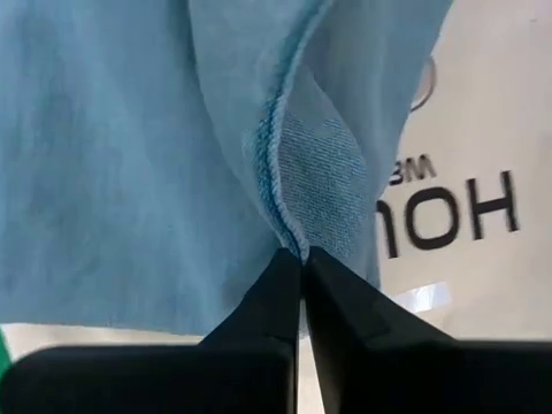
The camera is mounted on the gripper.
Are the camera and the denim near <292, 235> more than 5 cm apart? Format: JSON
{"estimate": true}
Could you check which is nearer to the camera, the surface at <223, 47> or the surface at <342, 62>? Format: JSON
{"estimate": "surface at <223, 47>"}
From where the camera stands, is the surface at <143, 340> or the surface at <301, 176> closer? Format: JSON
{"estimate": "surface at <301, 176>"}
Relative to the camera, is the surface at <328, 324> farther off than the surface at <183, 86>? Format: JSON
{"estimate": false}
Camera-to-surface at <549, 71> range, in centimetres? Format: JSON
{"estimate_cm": 18.3}
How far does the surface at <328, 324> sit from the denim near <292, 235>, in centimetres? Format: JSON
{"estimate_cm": 4.3}
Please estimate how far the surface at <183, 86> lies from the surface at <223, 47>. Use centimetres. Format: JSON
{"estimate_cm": 2.3}
